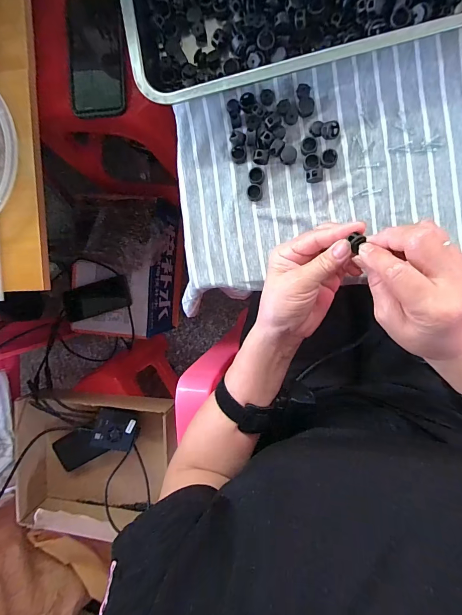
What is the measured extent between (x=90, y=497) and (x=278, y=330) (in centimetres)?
68.4

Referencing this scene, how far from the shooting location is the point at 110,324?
0.780m

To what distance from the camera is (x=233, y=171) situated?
36.0 cm

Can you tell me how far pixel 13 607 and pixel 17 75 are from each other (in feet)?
3.337

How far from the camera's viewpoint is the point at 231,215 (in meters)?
0.365

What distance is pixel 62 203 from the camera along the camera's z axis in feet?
2.489

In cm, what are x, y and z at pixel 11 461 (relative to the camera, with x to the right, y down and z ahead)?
(-45.1, 31.6, 66.6)

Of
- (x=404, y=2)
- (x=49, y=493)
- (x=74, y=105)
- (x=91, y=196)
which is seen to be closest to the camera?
(x=404, y=2)

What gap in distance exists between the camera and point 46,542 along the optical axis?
785mm

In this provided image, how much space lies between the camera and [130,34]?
323mm

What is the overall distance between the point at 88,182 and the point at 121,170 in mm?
97

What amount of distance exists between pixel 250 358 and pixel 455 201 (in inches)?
10.23

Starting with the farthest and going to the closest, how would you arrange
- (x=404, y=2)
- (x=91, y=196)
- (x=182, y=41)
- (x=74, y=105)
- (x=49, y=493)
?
1. (x=91, y=196)
2. (x=49, y=493)
3. (x=74, y=105)
4. (x=182, y=41)
5. (x=404, y=2)

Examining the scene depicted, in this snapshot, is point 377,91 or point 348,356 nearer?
point 377,91

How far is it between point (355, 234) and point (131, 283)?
58.5cm

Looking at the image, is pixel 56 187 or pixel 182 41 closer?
pixel 182 41

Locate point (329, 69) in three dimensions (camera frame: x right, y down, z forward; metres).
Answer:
(0.102, -0.246, 0.336)

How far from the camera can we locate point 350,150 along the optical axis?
337 mm

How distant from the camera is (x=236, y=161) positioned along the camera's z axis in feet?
1.172

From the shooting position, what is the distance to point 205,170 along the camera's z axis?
36.5cm

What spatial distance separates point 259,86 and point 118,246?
49.7cm

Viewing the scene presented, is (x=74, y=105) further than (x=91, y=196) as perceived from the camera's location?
No

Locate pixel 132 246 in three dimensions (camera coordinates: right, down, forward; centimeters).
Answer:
(-21.7, -13.6, 71.7)
